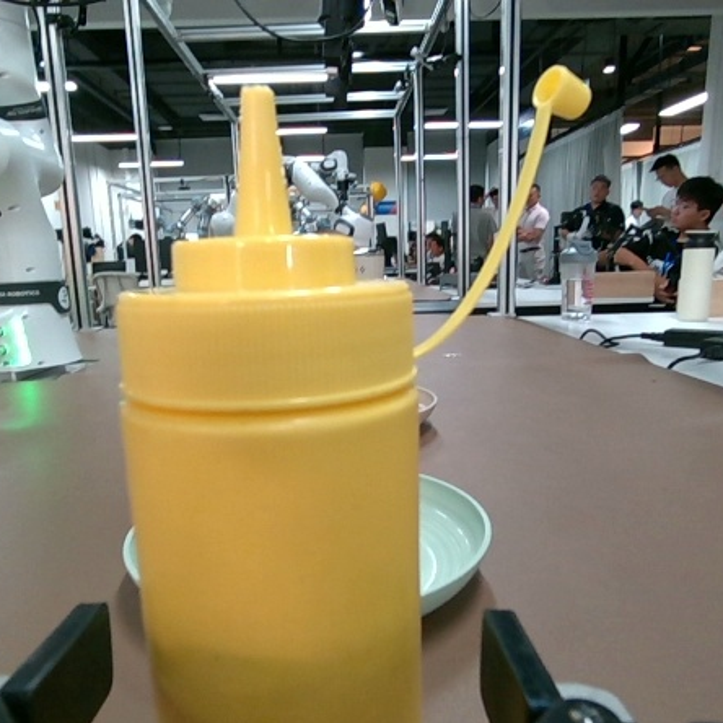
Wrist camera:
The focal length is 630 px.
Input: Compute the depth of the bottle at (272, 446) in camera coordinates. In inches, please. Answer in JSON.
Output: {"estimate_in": 4.2}
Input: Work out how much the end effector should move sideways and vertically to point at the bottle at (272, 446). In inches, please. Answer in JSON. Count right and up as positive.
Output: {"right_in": -0.1, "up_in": 2.2}
